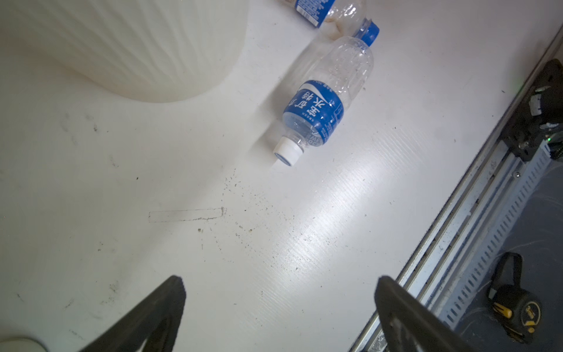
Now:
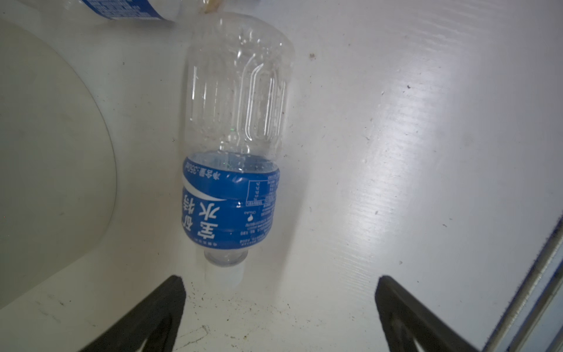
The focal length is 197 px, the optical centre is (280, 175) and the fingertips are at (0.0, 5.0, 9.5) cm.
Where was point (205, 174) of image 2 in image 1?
[326, 86]
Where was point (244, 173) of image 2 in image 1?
[338, 99]
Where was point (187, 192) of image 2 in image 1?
[309, 90]
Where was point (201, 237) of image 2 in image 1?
[307, 112]
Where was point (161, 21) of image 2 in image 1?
[313, 25]
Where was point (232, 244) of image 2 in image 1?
[318, 128]
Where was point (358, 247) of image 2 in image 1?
[348, 195]
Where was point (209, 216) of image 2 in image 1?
[318, 105]
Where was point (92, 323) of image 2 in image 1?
[113, 159]
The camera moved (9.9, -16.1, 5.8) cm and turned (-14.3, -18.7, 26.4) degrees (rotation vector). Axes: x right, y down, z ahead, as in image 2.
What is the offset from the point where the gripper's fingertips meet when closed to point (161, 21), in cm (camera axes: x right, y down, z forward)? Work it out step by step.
Match in image 1: (313, 25)
Lens distortion: small
Corrected for the turn = (313, 25) rotated by (14.3, 18.7, -26.4) degrees = (289, -102)
Parallax in x = 289 - 161 = 128 px
Pixels from centre = 289 - 280 = 9 px
Depth = (focal length × move right - pixels from centre × move ahead) / parallax = (197 × 9.9 - 9 × 5.8) / 128 = (1950.3 - 52.2) / 128 = 1898.1 / 128 = 14.8 cm
Right of the camera ≈ -9.0 cm
Down from the camera ≈ -10.8 cm
From the fingertips = (right, down, depth) - fingertips = (-9.0, -10.8, 14.8) - (0.0, 5.0, 9.5) = (-9.0, -15.8, 5.3) cm
Between the fingers? no
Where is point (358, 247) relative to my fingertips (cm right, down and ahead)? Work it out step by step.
Match in image 1: (348, 195)
Lens distortion: small
Corrected for the turn = (348, 195) rotated by (14.3, 18.7, -26.4) degrees = (424, 89)
Parallax in y = 89 - 247 = -158 px
Pixels from centre = 89 - 175 = -86 px
Depth = (focal length × move down - pixels from centre × move ahead) / parallax = (197 × (-16.1) - (-86) × 5.8) / (-158) = (-3171.7 - (-498.8)) / (-158) = -2672.9 / (-158) = 16.9 cm
Right of the camera ≈ 6.7 cm
Down from the camera ≈ 5.8 cm
From the fingertips = (right, down, depth) - fingertips = (6.7, 5.8, 16.9) - (0.0, 5.0, 9.5) = (6.7, 0.8, 7.4) cm
Between the fingers? no
